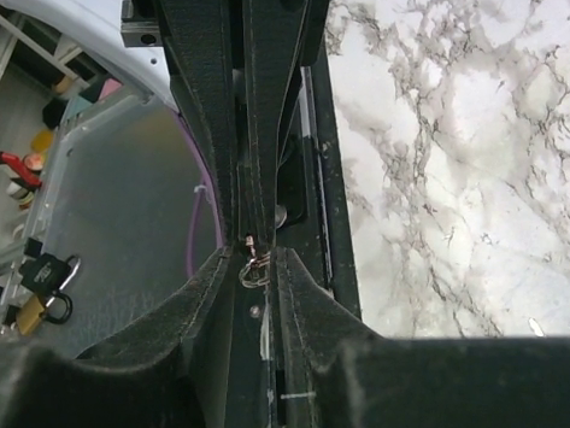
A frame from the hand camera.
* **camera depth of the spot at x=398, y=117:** 484 millimeters
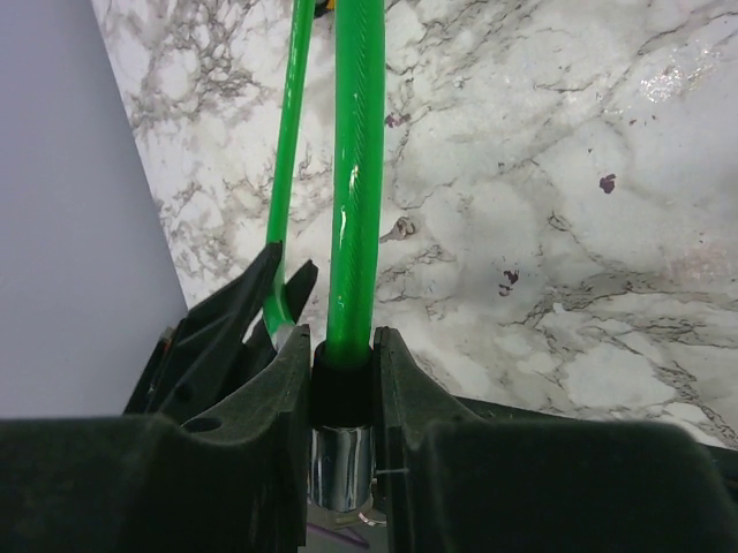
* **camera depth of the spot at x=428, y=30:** 272 millimeters
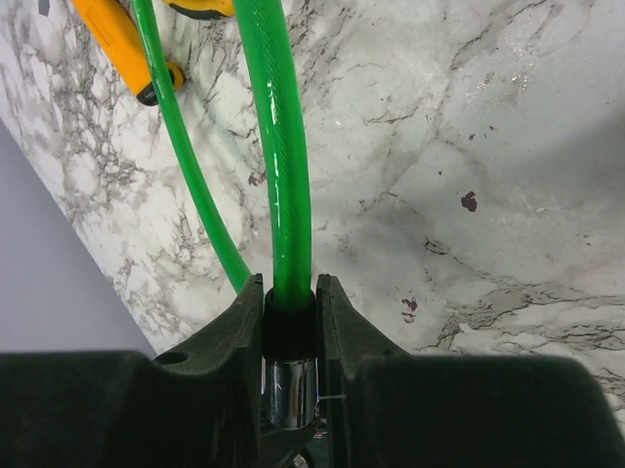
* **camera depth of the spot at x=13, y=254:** 634 millimeters
